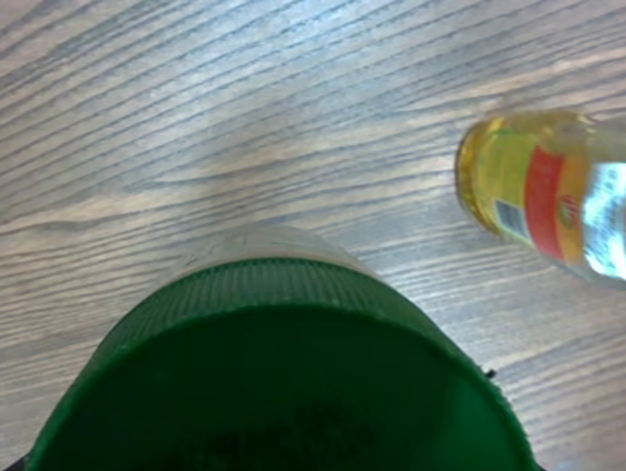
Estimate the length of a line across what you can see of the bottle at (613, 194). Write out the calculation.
True span ≈ 5.6 cm
Edge pixels: (601, 282), (624, 117)
Apparent span = √((624 − 601)² + (282 − 117)²) = 167 px
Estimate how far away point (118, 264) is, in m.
0.290
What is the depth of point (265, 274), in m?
0.066
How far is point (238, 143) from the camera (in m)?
0.269
